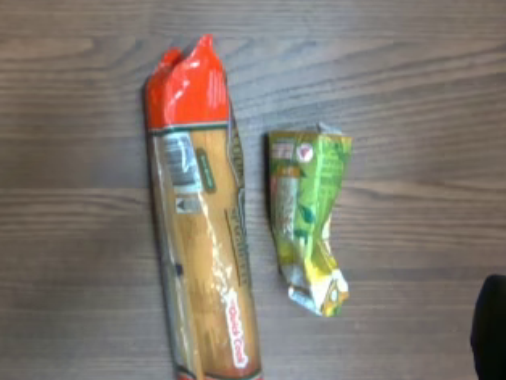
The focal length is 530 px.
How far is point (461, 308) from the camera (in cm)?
43.7
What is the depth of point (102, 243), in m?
0.420
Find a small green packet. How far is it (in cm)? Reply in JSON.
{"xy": [310, 155], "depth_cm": 37.7}
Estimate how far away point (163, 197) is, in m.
0.390
